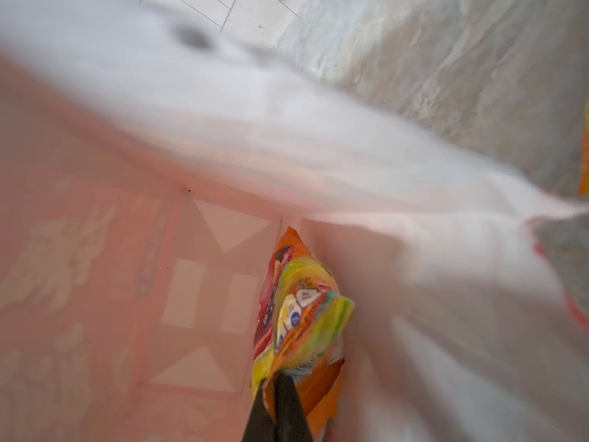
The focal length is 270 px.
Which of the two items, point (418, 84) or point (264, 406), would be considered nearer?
point (264, 406)

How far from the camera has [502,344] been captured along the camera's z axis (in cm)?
12.4

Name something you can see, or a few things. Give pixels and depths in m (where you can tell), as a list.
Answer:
- orange packet [300, 313]: 0.103 m
- paper bag [74, 272]

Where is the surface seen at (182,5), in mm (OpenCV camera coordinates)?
(-176, -311, 425)

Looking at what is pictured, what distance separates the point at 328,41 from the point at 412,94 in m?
0.16

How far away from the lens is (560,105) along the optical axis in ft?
0.43

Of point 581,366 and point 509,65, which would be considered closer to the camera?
point 581,366

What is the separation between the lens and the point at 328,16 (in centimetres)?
32.0

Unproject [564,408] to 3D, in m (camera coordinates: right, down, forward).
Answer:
(0.103, 0.067, 0.105)

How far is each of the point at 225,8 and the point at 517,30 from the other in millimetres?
409

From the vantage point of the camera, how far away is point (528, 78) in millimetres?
144

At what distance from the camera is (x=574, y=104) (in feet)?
0.42

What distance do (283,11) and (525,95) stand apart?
15.25 inches

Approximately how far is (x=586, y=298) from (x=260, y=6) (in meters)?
0.48

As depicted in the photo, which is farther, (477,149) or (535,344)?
(477,149)

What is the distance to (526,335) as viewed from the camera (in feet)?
0.39

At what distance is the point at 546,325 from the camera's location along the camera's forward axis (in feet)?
0.38

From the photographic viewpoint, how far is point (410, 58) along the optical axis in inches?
8.18
